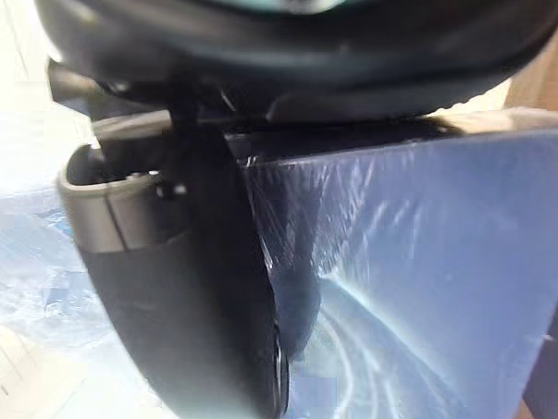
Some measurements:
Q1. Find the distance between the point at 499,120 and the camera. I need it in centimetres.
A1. About 7 cm from the camera.

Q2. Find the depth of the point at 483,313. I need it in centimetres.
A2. Depth: 8 cm.

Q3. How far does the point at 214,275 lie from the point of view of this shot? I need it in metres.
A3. The depth is 0.06 m.

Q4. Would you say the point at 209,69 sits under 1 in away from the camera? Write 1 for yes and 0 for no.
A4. 0

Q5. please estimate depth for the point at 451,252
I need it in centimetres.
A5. Estimated at 7 cm.

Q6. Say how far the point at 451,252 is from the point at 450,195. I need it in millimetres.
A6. It comes to 16 mm.

